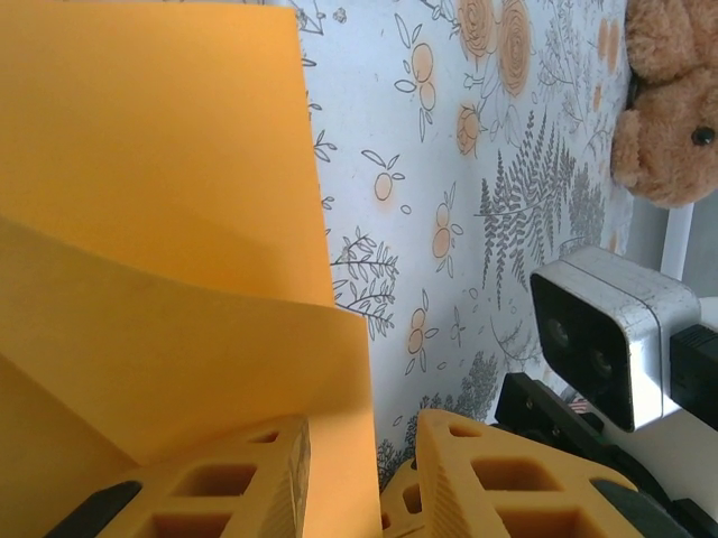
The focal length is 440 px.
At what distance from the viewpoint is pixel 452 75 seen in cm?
15.2

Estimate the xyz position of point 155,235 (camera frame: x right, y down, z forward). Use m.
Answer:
(-0.033, -0.006, 0.074)

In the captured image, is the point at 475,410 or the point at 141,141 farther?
the point at 475,410

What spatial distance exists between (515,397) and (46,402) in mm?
162

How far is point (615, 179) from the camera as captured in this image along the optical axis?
0.430 metres

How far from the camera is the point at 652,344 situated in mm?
110

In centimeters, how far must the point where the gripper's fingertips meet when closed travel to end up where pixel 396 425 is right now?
6.7

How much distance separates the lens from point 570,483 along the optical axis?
6.2 centimetres

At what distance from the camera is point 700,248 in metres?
0.582

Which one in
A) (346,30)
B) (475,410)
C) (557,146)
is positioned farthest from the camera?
(557,146)

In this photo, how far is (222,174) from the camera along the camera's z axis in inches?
3.20

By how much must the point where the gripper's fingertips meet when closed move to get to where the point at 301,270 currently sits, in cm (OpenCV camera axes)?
(-1.4, -3.5, 0.7)

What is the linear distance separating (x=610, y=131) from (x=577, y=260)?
1.027ft

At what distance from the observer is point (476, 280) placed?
192 mm

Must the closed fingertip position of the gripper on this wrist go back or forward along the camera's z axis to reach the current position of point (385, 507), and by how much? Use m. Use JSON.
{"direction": "forward", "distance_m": 0.049}

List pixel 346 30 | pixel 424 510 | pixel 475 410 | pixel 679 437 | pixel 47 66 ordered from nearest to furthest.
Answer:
pixel 47 66 → pixel 424 510 → pixel 346 30 → pixel 679 437 → pixel 475 410

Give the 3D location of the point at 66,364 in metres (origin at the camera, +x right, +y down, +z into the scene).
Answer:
(-0.042, 0.014, 0.064)

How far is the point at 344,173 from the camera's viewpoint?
115mm

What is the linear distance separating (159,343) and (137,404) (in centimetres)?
1.1

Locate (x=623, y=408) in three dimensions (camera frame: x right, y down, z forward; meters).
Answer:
(0.075, 0.039, 0.122)

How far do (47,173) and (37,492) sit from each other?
0.047m

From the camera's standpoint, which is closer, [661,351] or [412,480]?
[661,351]

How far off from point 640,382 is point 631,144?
34.8 cm

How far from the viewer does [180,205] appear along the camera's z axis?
76 mm

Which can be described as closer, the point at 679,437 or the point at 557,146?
the point at 679,437

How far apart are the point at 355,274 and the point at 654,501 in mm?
117

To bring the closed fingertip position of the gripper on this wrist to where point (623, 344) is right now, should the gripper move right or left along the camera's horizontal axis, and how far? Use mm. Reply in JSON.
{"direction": "right", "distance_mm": 66}
